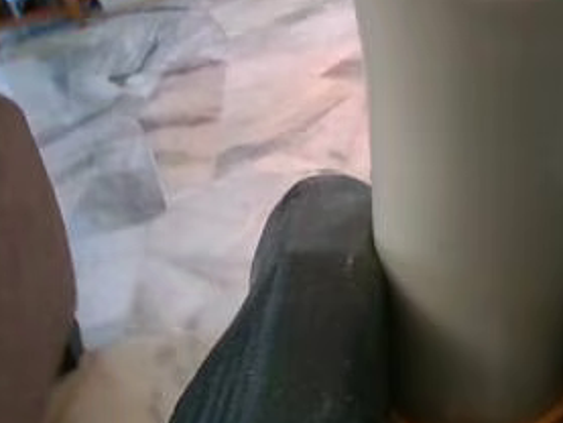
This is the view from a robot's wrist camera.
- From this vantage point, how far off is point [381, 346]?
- That's 6.8 centimeters.
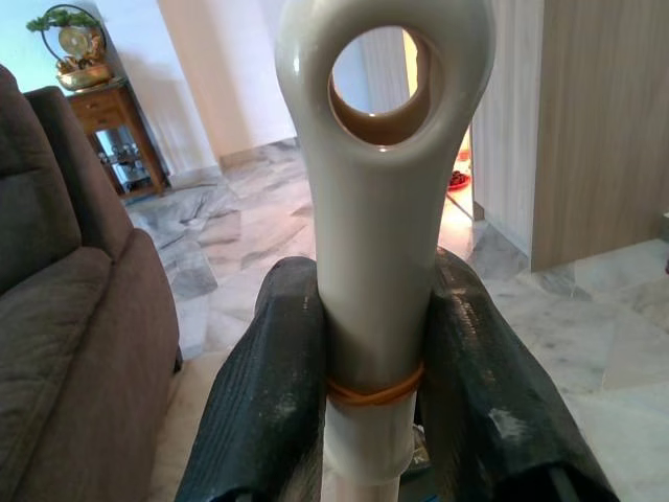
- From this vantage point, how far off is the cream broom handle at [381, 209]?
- That's 6.1 centimeters.
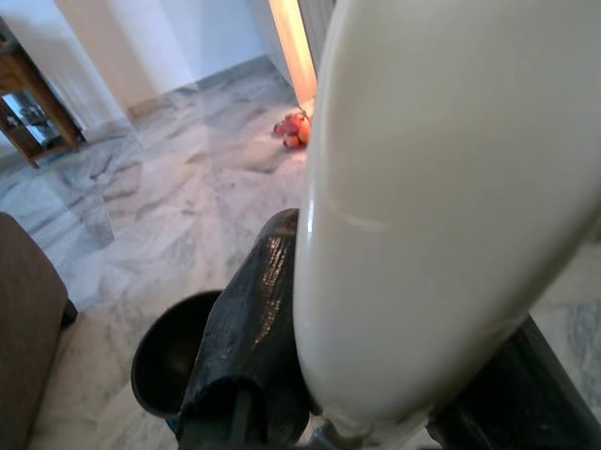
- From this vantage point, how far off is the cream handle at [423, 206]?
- That's 5.6 centimeters.
